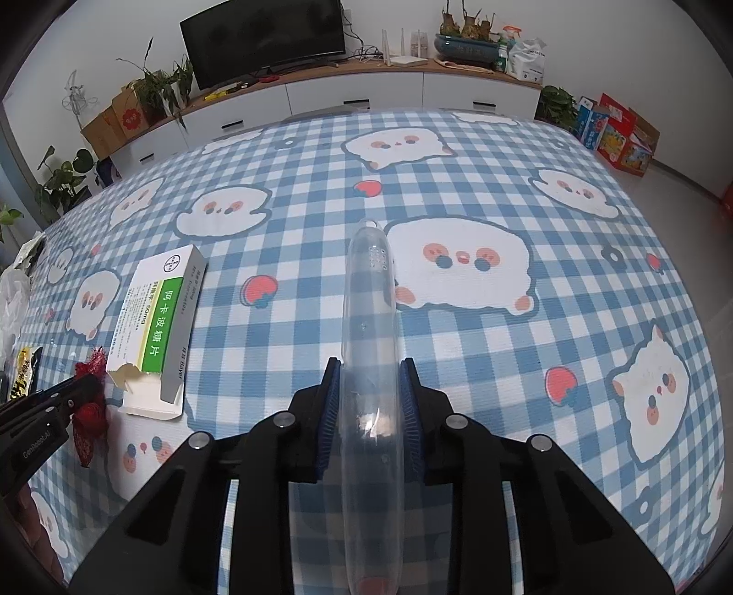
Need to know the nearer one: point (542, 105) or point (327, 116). point (327, 116)
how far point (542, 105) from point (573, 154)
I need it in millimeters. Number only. 1235
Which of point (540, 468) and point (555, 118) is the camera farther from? point (555, 118)
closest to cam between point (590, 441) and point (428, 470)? point (428, 470)
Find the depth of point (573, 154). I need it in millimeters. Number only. 258
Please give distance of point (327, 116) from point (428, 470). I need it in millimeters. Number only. 381
